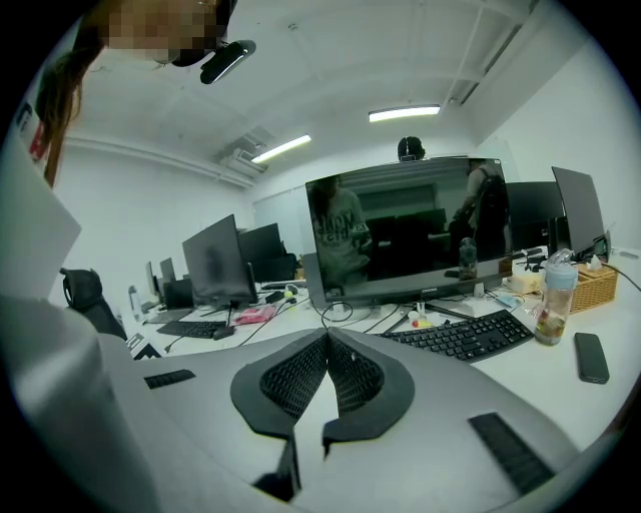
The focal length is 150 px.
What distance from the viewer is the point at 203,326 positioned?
0.530 m

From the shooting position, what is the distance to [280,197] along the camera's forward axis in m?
3.399

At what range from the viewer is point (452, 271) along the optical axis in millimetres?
349

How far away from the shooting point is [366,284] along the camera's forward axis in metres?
0.414

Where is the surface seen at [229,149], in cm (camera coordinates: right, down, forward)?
(-216.3, -235.9, 263.2)

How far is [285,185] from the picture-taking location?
331.4cm

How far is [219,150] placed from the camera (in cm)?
253.5

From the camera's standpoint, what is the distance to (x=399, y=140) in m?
2.447

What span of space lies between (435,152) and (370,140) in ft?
4.418

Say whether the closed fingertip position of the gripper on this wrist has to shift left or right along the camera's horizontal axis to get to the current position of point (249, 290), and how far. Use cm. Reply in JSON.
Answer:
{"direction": "left", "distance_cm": 30.8}

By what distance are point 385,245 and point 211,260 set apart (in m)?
0.763

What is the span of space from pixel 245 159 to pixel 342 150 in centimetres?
209.8

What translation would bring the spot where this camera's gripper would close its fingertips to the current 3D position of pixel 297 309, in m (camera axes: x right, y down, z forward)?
(-0.128, 0.202, 0.577)

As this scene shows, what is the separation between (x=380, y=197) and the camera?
14.54 inches

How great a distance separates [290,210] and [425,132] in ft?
11.112

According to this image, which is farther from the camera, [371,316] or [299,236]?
[299,236]

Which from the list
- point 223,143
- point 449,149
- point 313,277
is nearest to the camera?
point 313,277

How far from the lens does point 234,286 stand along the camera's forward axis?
0.601 m

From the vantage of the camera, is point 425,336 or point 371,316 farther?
point 371,316

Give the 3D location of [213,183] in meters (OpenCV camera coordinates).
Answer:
(-2.609, -1.652, 2.829)

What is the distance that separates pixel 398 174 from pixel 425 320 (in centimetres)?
41.8

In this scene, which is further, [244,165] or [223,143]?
[244,165]

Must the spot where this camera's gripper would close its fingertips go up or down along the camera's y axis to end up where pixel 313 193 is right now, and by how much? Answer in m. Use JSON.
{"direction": "up", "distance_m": 0.227}

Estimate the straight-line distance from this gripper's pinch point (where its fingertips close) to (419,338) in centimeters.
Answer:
32.9

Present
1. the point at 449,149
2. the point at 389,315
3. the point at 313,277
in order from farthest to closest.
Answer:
the point at 449,149 > the point at 313,277 > the point at 389,315

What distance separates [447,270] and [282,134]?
149.94 inches

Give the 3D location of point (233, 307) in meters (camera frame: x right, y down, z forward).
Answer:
(-0.546, 0.306, 0.783)
